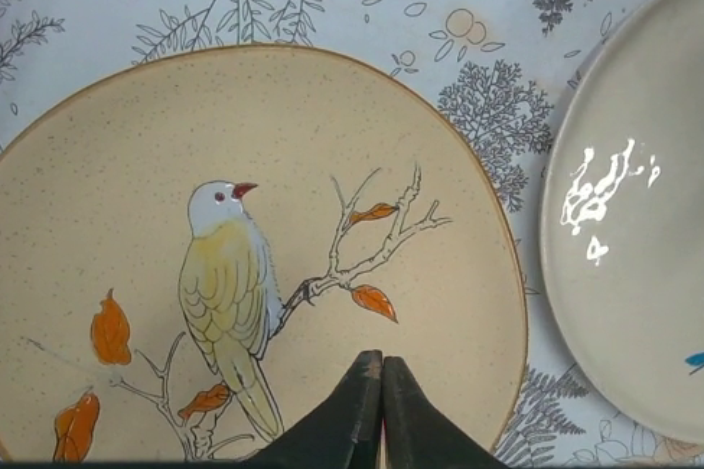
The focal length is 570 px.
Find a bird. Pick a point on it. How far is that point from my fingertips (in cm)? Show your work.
Where the fingertips would meet: at (381, 366), depth ~ 14.9 cm
Bird: at (240, 235), depth ~ 22.1 cm
Forward = object depth - fingertip depth = 22.1 - 14.9 = 7.2 cm
Right of the fingertips ~ -5.6 cm
Down from the fingertips ~ -4.2 cm
Total distance = sqrt(forward**2 + right**2 + down**2) = sqrt(7.2**2 + (-5.6)**2 + (-4.2)**2) = 10.0 cm
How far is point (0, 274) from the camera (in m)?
0.21
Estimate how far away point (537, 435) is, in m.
0.26
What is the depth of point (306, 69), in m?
0.19
